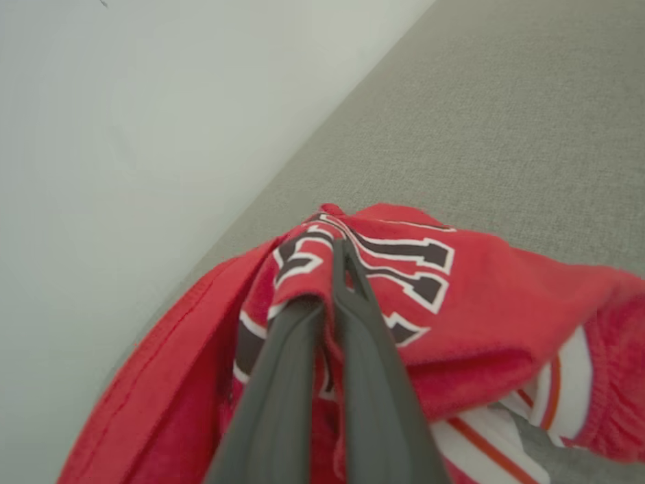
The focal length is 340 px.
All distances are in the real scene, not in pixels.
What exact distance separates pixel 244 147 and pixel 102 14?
194 millimetres

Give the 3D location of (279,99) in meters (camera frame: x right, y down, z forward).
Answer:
(-0.057, -0.190, 0.446)

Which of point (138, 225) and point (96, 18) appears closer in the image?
point (96, 18)

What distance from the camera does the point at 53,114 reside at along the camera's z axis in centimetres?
28.5

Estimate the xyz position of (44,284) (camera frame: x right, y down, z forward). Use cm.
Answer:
(-27.8, 4.3, 32.5)

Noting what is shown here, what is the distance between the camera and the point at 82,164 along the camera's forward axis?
1.033 feet

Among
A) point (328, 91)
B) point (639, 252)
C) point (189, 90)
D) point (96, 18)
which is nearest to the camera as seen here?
point (639, 252)

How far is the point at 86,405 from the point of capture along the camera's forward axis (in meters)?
0.403

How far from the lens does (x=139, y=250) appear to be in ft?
1.260

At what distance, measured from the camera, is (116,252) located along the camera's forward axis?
36.6 centimetres

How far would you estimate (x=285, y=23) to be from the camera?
0.419 metres

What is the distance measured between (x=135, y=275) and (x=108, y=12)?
266 mm

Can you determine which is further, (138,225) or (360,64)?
(360,64)

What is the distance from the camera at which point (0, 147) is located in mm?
266

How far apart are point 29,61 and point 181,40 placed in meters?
0.138

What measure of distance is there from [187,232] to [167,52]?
200 mm

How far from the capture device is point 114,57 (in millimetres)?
303
